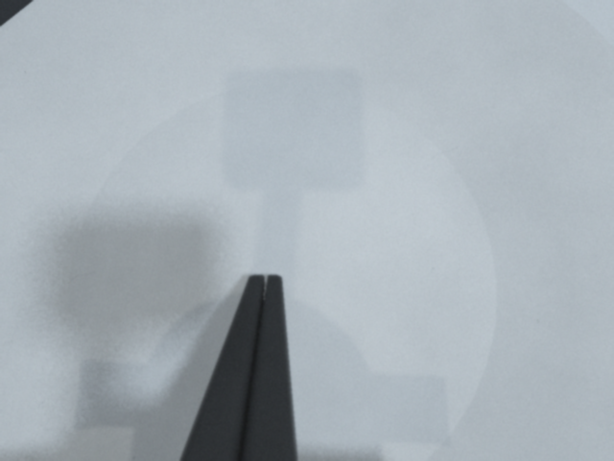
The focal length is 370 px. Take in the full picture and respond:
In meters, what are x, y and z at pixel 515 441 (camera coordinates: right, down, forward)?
(0.064, 0.065, 0.113)

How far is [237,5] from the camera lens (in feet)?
0.466

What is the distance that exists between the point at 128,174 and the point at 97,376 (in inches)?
2.91

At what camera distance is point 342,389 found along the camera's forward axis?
0.123m

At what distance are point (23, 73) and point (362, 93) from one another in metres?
0.126

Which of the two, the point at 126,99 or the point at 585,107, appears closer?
the point at 585,107

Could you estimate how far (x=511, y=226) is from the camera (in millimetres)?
128

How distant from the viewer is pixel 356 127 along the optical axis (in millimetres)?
140

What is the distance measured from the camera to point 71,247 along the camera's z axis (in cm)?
13.7

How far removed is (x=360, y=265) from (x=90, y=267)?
0.325ft

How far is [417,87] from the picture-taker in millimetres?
138

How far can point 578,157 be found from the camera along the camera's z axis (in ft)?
0.399

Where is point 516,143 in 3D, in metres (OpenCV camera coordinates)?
(0.074, -0.031, 0.129)

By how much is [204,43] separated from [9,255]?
0.351 ft

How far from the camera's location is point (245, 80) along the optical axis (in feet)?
0.479
